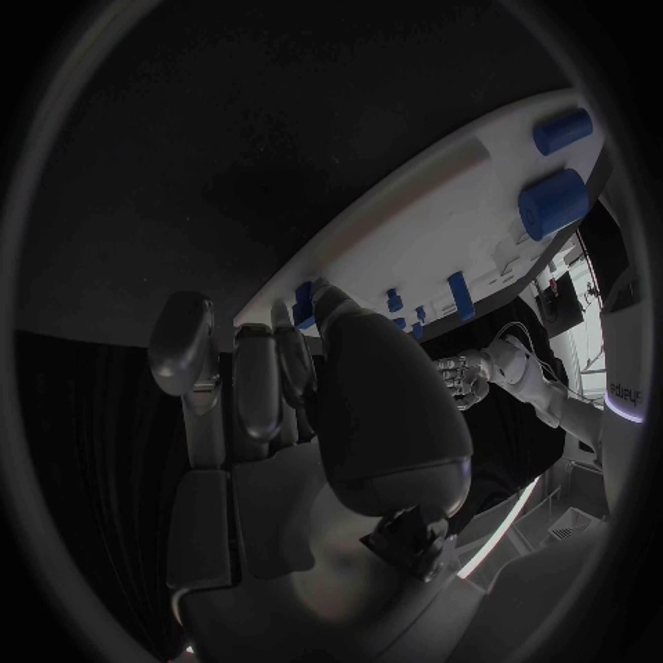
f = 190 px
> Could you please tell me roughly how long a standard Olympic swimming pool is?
50 metres
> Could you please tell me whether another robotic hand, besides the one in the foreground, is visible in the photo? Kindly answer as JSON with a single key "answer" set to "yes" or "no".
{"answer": "yes"}
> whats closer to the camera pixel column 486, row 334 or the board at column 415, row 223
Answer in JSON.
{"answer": "board at column 415, row 223"}
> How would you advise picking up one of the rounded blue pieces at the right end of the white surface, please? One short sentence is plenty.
Grip it gently around its curved sides and lift it straight away from the surface.
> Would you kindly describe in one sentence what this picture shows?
A dim, wide-angle view shows a large dark robotic hand in front of a pale board holding several blue pieces, with a second robotic hand and arm in the background.
